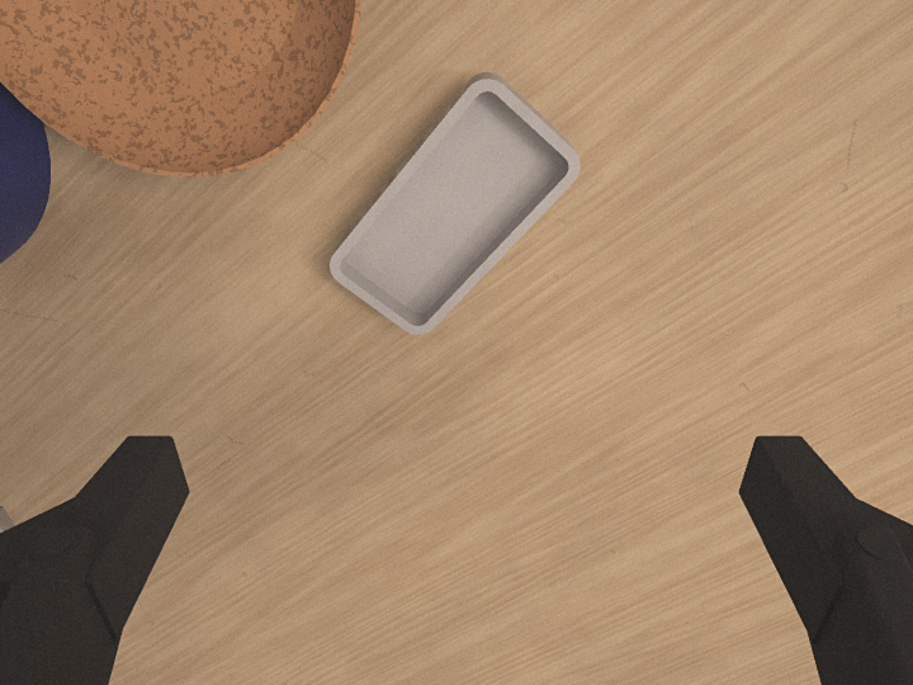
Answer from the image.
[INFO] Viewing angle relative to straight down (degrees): 31
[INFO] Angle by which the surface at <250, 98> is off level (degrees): 37
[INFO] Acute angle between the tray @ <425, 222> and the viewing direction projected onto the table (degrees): 38
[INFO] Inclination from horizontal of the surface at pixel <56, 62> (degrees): 43
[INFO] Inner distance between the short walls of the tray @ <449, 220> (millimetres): 66
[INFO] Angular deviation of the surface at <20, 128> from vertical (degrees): 3
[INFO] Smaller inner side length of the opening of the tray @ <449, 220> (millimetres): 31
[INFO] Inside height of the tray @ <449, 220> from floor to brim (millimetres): 8
